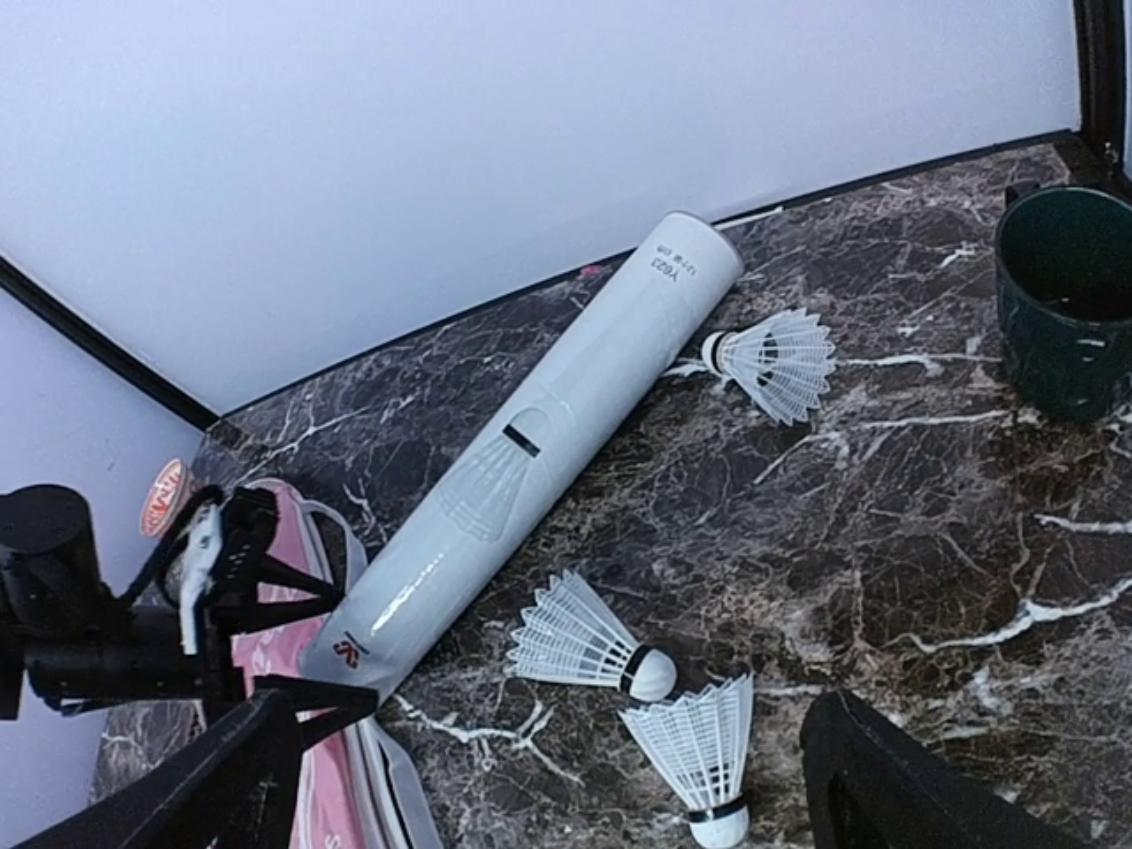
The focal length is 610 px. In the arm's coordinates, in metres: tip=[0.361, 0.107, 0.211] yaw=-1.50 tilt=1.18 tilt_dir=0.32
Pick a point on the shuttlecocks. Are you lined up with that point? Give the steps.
Shuttlecocks: pixel (584, 642)
Where the gripper would land if lowered straight down: (788, 775)
Gap right in the picture ≈ -0.085 m
Gap up in the picture ≈ 0.076 m
Picture right, in the arm's axes = (cos(yaw), sin(yaw)) = (cos(-1.50), sin(-1.50)) = (0.071, -0.997)
Picture up, in the arm's axes = (-sin(yaw), cos(yaw)) = (0.997, 0.071)
Move = gap right × picture right + gap up × picture up = -0.085 × (0.071, -0.997) + 0.076 × (0.997, 0.071) = (0.070, 0.090) m
Target = tip + move = (0.361, 0.107) + (0.070, 0.090) = (0.431, 0.197) m
Distance to move = √(0.070² + 0.090²) = 0.114 m
Lined up (within 0.02 m)? 0.114 ≥ 0.02, so no
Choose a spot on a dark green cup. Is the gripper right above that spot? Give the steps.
Dark green cup: pixel (1065, 301)
Where the gripper would land if lowered straight down: (788, 775)
Gap right in the picture ≈ 0.219 m
Gap up in the picture ≈ 0.192 m
Picture right, in the arm's axes = (cos(yaw), sin(yaw)) = (cos(-1.50), sin(-1.50)) = (0.071, -0.997)
Picture up, in the arm's axes = (-sin(yaw), cos(yaw)) = (0.997, 0.071)
Move = gap right × picture right + gap up × picture up = 0.219 × (0.071, -0.997) + 0.192 × (0.997, 0.071) = (0.207, -0.205) m
Target = tip + move = (0.361, 0.107) + (0.207, -0.205) = (0.568, -0.098) m
Distance to move = √(0.207² + (-0.205)²) = 0.291 m
Lined up (within 0.02 m)? 0.291 ≥ 0.02, so no
